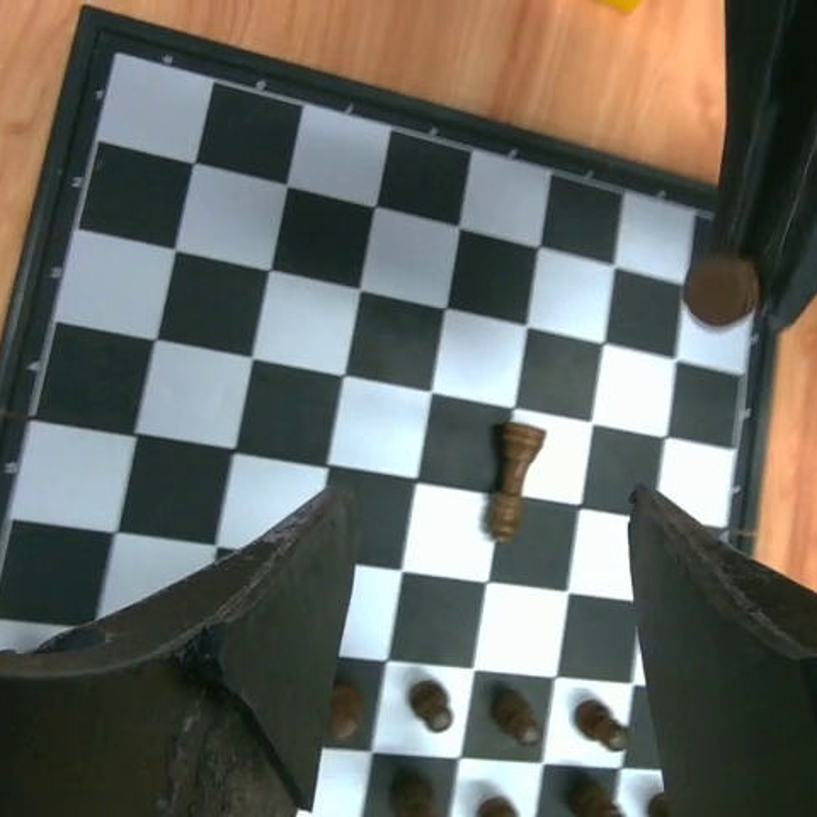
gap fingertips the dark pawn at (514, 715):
17 centimeters
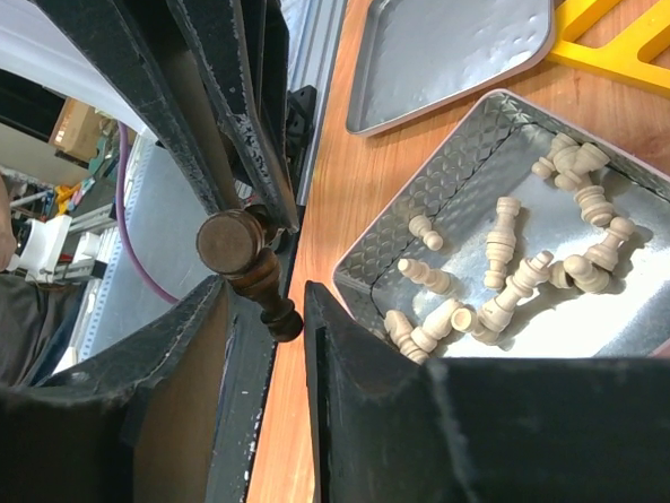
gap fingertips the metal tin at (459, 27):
34 centimeters
